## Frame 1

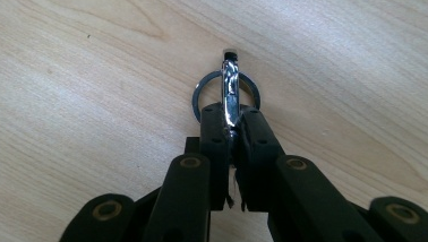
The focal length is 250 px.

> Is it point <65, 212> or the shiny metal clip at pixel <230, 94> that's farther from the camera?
point <65, 212>
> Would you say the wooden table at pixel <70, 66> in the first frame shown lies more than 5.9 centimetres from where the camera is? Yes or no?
Yes.
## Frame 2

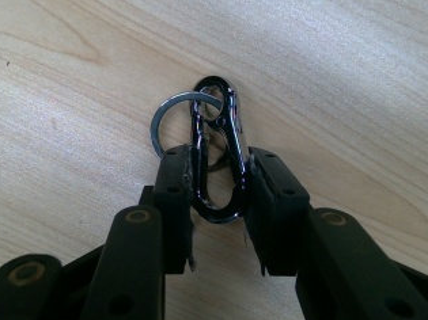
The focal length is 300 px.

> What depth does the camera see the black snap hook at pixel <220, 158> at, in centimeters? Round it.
9
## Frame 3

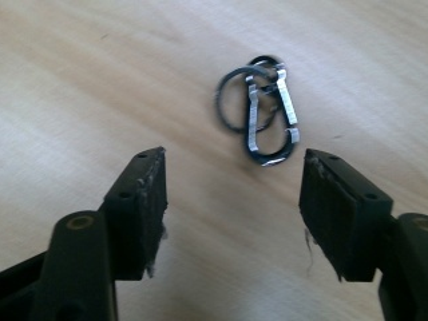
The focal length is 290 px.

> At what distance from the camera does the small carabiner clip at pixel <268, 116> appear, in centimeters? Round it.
13
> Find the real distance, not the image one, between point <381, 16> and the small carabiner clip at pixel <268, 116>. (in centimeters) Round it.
7
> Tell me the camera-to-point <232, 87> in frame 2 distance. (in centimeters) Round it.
10
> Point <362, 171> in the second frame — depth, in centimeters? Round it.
11
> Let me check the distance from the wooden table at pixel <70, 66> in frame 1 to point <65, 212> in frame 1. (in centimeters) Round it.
7
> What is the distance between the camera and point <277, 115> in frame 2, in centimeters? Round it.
11
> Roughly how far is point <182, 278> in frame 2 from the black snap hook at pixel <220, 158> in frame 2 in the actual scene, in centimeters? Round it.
6
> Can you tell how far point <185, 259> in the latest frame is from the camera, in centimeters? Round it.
14
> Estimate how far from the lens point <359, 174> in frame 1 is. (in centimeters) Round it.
12
